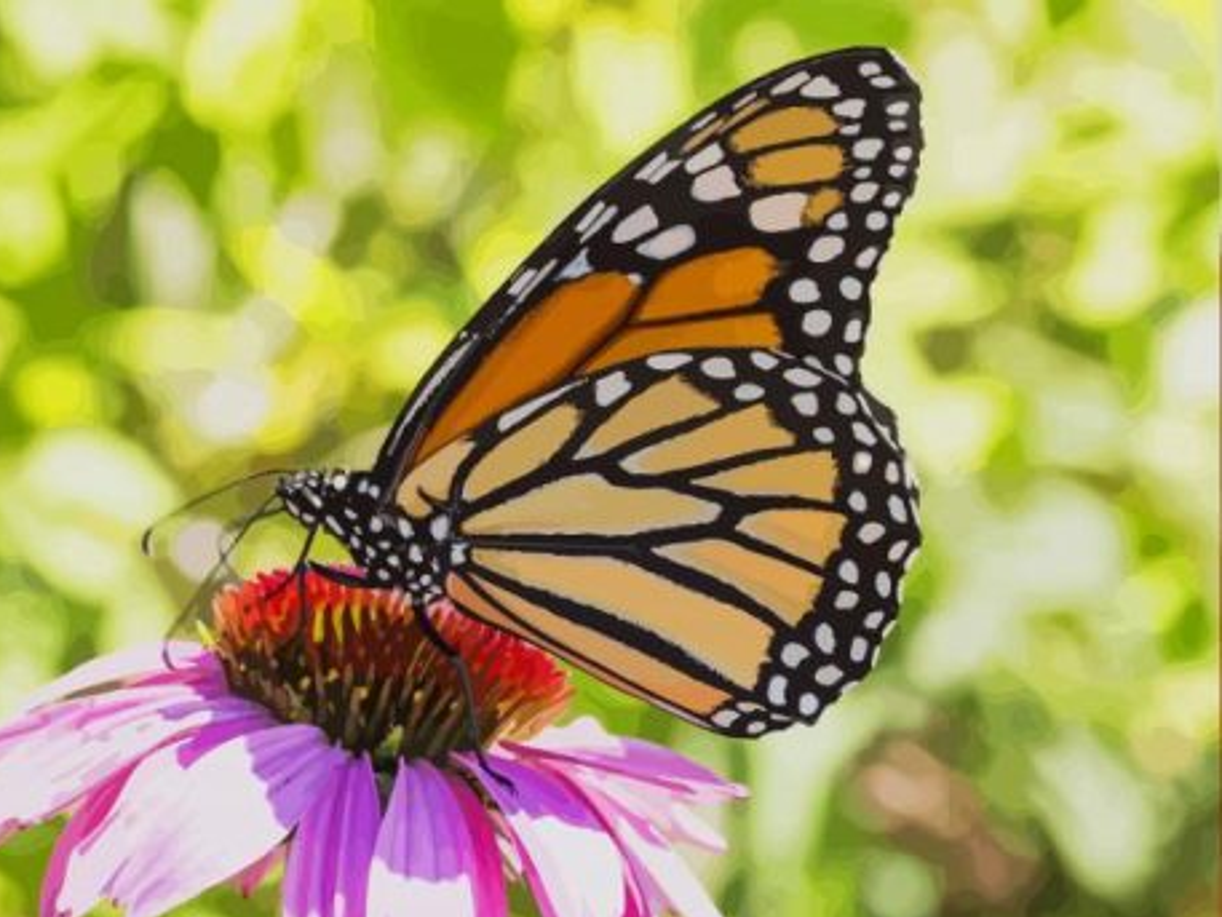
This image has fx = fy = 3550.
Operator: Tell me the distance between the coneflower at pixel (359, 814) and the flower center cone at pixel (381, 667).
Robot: 0.018 metres
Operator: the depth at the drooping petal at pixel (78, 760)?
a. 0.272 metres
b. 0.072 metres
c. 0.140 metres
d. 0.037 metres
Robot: a
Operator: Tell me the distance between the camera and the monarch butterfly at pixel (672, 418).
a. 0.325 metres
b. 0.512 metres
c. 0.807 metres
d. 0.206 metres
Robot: a
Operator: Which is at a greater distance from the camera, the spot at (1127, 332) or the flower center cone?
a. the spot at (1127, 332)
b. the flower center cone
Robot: a
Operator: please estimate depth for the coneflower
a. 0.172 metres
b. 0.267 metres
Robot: b
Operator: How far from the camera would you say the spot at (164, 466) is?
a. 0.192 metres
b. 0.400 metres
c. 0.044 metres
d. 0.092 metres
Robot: b
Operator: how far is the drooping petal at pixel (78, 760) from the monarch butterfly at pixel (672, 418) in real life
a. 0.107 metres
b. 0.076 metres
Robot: b
